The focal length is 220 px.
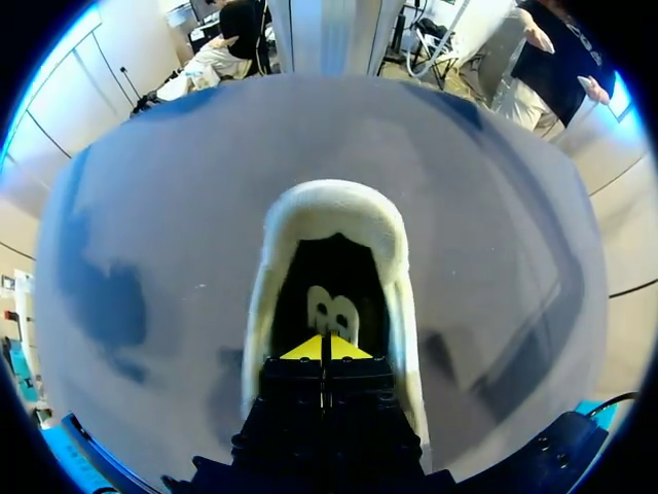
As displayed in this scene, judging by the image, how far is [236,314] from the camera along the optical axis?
0.161 m

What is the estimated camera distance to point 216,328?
6.19 inches

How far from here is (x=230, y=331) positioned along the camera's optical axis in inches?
6.19

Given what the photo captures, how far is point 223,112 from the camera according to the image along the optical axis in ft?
0.719

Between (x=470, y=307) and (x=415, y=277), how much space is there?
0.067m

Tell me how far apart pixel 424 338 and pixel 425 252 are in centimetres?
7.5

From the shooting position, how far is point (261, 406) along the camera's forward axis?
58 millimetres

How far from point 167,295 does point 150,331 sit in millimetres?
45

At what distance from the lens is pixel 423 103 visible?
0.239 m

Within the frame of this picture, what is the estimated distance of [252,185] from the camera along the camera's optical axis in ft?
0.626

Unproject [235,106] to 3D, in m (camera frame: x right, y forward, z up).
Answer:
(-0.121, 0.222, 0.193)

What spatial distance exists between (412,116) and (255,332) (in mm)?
291

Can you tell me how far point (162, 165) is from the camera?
197 mm

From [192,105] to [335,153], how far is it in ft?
0.811

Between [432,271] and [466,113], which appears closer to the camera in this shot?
[432,271]

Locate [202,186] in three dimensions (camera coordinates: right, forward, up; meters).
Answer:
(-0.128, 0.189, 0.067)

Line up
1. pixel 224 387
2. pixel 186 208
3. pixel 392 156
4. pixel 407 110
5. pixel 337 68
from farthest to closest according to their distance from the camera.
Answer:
1. pixel 337 68
2. pixel 407 110
3. pixel 392 156
4. pixel 186 208
5. pixel 224 387

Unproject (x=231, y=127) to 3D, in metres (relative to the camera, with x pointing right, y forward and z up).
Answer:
(-0.115, 0.211, 0.150)

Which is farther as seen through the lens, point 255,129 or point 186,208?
point 255,129

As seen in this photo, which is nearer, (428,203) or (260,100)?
(428,203)

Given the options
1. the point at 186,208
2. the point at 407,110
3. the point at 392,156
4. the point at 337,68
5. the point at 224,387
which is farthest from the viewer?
the point at 337,68

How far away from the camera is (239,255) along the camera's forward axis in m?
0.173

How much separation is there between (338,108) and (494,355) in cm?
32.9
